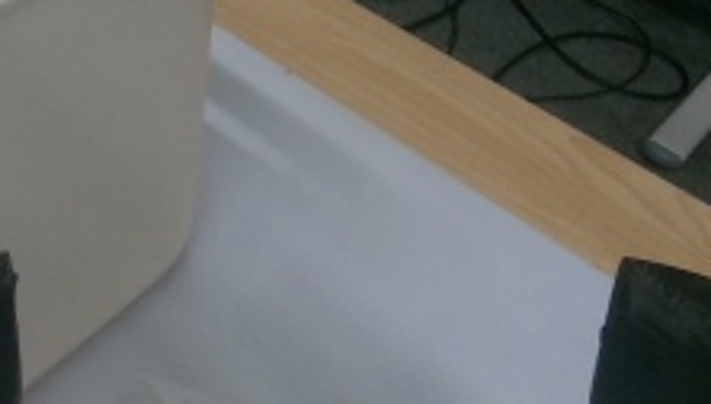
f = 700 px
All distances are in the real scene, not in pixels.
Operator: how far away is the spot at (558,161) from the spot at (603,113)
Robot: 1.076 m
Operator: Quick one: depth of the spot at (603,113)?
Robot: 1.379 m
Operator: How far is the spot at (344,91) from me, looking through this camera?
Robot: 0.374 m
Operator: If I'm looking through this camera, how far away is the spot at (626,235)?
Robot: 0.344 m
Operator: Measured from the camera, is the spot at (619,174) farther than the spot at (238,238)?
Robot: Yes
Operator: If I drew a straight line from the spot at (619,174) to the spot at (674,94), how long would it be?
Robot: 1.186 m
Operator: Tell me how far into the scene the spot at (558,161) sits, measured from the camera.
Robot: 0.368 m
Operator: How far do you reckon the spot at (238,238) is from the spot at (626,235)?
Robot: 0.183 m
